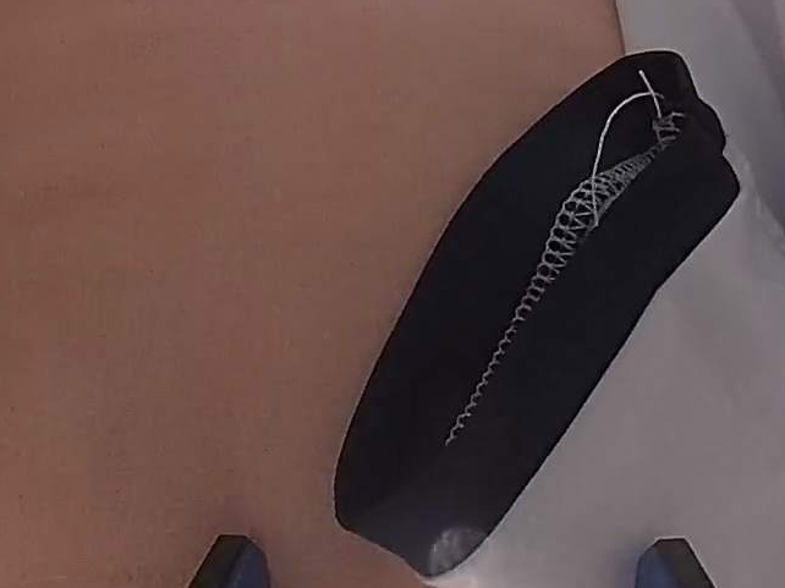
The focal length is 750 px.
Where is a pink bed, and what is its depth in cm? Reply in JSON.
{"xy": [166, 32], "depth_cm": 12.2}
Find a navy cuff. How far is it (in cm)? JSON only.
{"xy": [531, 300], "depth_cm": 12.4}
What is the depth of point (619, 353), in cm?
12.2
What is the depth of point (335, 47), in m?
0.13
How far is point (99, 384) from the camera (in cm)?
11.4
